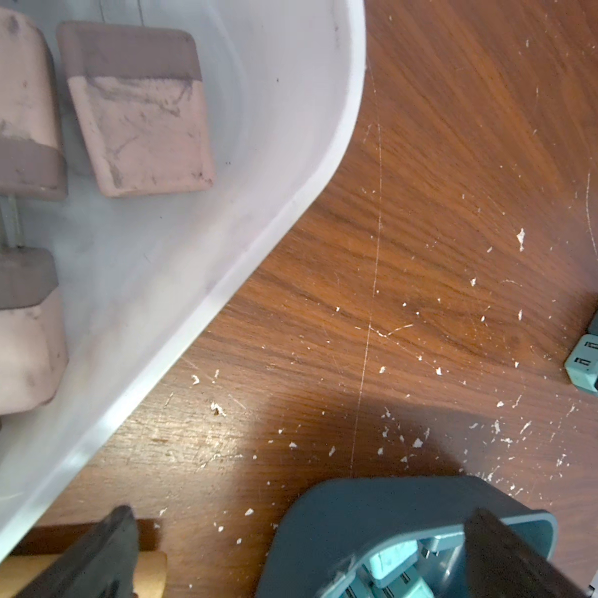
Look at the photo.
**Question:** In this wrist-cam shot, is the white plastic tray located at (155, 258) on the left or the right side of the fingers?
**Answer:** Left.

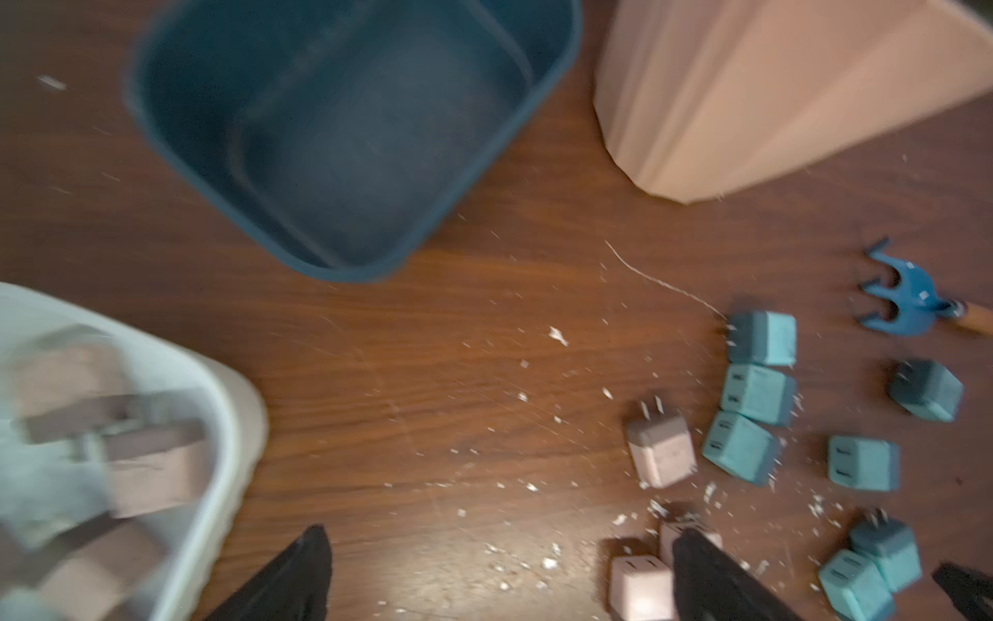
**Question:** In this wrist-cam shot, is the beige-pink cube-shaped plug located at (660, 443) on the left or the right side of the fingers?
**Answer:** Right.

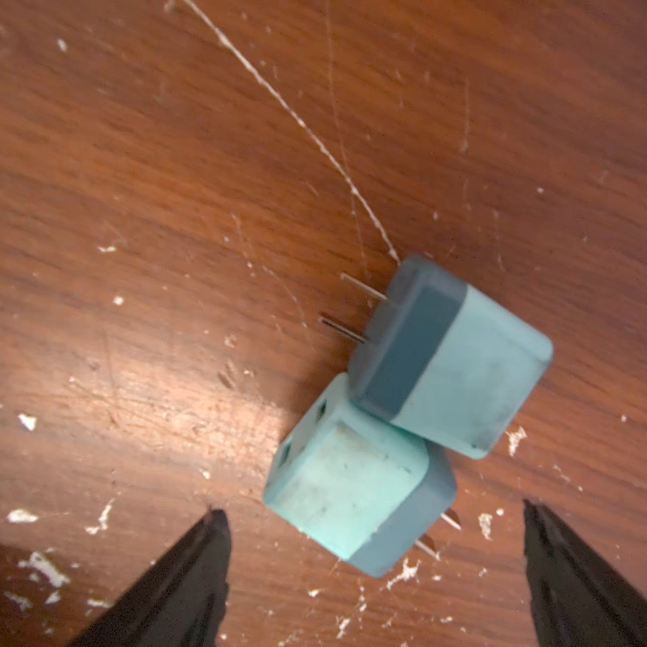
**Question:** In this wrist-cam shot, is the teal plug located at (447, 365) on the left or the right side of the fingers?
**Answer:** Right.

